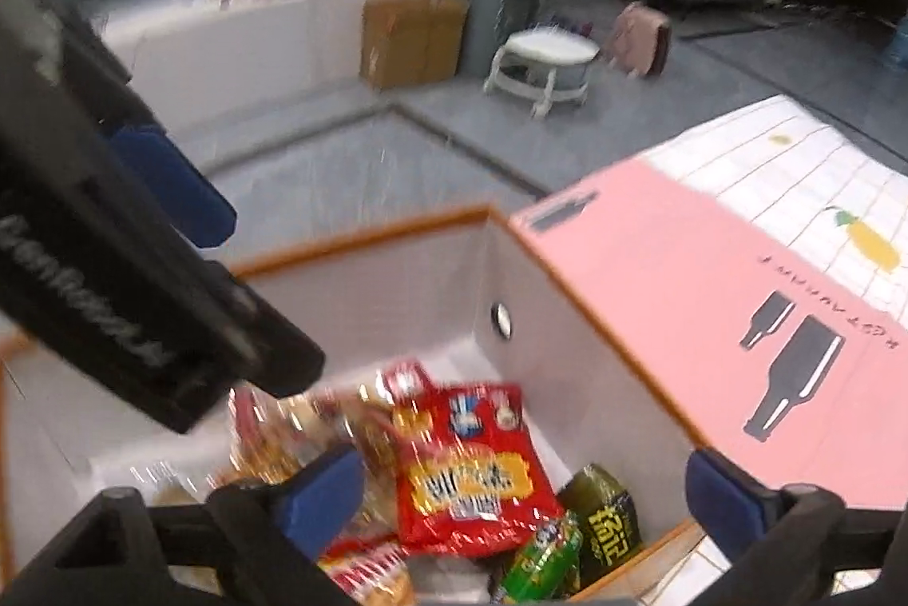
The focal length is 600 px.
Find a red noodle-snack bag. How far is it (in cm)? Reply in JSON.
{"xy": [476, 492], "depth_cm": 28.8}
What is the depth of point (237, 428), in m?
0.302
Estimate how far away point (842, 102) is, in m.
2.408
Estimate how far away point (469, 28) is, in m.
1.626
